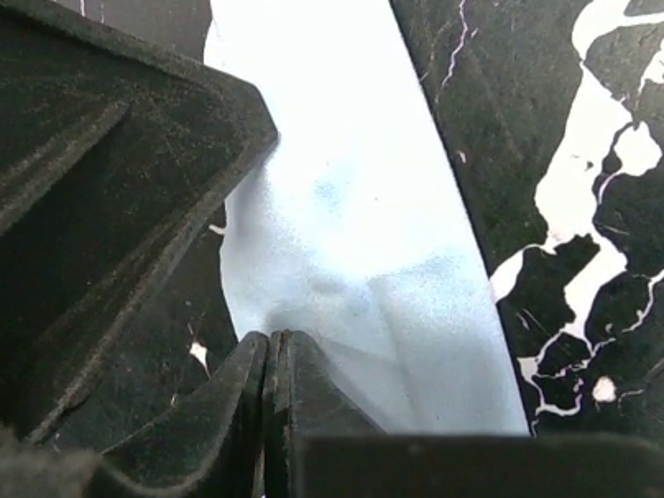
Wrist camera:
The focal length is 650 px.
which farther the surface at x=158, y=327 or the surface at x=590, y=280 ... The surface at x=158, y=327.
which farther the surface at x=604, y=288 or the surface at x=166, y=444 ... The surface at x=604, y=288.
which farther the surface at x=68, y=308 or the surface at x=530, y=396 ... The surface at x=530, y=396.
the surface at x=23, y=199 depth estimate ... 0.08 meters.
